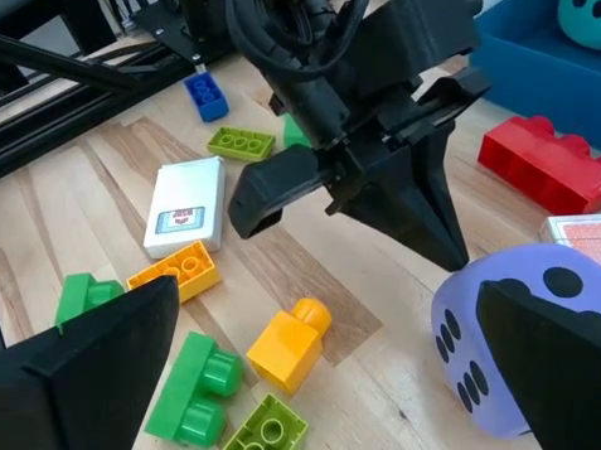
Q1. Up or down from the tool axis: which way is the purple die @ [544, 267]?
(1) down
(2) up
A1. (1)

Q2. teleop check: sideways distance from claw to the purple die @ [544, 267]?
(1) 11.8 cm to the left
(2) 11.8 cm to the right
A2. (2)

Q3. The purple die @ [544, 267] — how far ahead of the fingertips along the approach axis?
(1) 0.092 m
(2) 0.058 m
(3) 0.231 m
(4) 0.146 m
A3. (1)

